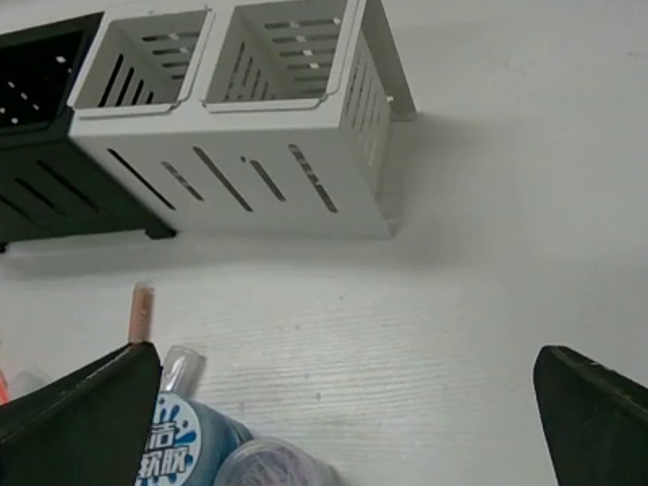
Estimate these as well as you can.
required lateral move for the white organiser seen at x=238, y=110 ... left
the white organiser along-axis offset from the jaw tips ... 21.0 cm
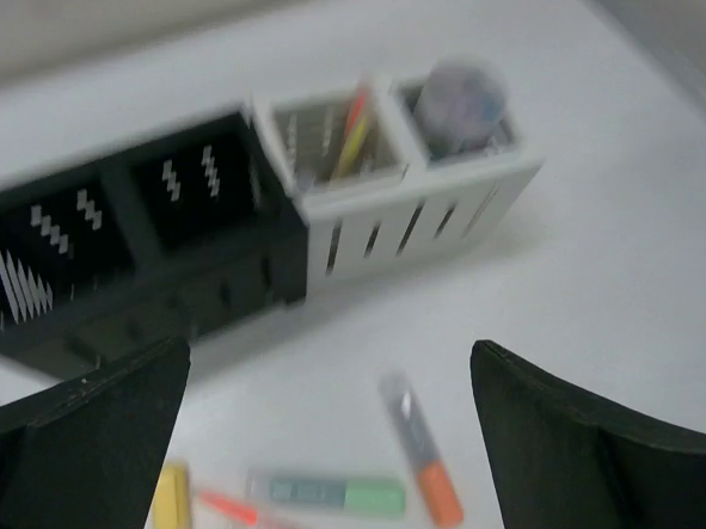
required lateral move for the yellow marker seen at x=172, y=526 ... left
